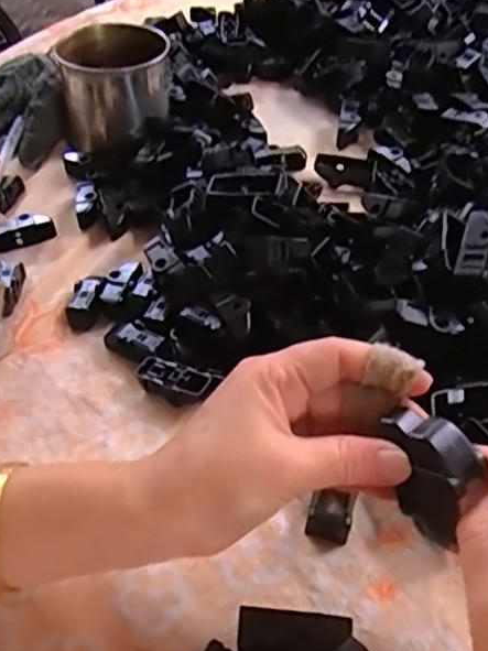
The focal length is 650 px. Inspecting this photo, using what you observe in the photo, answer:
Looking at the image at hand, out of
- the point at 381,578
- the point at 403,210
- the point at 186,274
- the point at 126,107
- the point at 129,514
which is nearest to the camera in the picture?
the point at 129,514

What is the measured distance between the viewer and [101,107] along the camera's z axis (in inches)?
21.95

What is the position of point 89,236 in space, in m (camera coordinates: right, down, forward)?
(-0.119, -0.069, 0.502)

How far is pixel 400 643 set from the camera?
29.6 cm

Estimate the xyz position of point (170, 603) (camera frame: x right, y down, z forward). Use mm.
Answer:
(-35, 131, 305)

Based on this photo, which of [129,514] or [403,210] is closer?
[129,514]

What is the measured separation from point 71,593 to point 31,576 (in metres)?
0.044

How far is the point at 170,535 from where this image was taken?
26.0 cm

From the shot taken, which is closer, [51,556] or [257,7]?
[51,556]

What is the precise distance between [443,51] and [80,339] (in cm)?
43.0

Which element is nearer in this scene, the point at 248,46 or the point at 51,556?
the point at 51,556

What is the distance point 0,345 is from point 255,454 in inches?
9.57

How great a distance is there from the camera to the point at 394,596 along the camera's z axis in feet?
1.021

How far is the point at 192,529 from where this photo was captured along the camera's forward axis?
0.847 feet

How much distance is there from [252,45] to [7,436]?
49.5cm

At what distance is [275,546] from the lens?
326mm

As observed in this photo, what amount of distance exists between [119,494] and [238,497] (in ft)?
0.159

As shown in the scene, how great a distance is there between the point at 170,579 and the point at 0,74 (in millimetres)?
501

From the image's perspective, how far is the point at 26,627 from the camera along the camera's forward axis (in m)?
0.301

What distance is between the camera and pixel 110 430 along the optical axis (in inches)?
14.90

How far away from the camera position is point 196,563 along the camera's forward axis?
0.320 m

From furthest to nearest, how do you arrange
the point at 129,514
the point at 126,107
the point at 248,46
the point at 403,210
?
the point at 248,46 → the point at 126,107 → the point at 403,210 → the point at 129,514

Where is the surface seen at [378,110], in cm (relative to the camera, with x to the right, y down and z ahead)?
(12.3, -19.8, 61.1)
